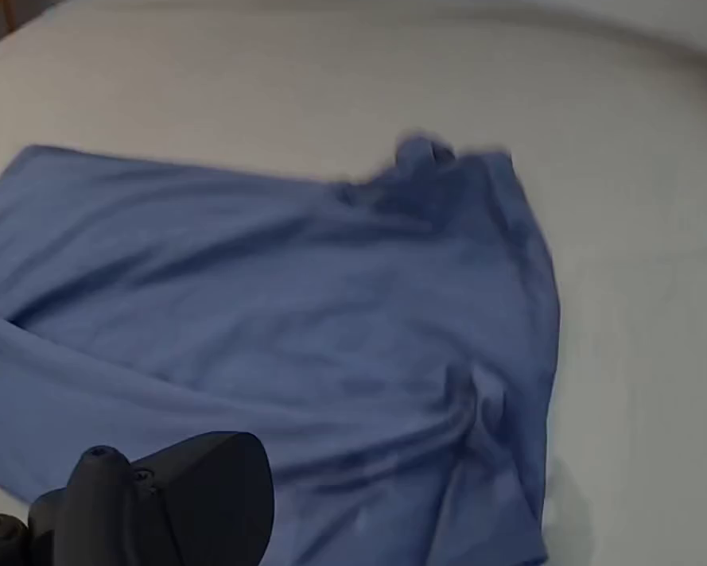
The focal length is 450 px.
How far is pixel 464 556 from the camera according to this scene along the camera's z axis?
221 mm

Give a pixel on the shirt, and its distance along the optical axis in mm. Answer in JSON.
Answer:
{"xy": [234, 307], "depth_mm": 353}

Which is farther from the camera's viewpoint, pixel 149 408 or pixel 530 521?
pixel 149 408

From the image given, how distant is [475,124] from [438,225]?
206mm

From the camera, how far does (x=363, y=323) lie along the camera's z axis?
0.331m

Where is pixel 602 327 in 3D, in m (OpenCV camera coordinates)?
(0.195, 0.040, 0.321)

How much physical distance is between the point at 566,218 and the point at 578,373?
0.174 meters

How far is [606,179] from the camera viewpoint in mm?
438

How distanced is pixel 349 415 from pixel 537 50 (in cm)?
70.5

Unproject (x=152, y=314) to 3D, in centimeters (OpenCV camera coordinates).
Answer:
(-16.6, 2.8, 35.4)

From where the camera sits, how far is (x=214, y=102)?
56.9 cm

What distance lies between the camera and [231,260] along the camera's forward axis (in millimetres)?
383

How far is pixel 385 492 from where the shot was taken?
0.257 metres

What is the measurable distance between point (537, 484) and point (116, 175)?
0.505 meters

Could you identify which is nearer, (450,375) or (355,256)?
(450,375)

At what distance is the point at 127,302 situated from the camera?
0.363 metres

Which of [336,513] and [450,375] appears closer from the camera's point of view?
[336,513]

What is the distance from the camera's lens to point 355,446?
0.274 meters
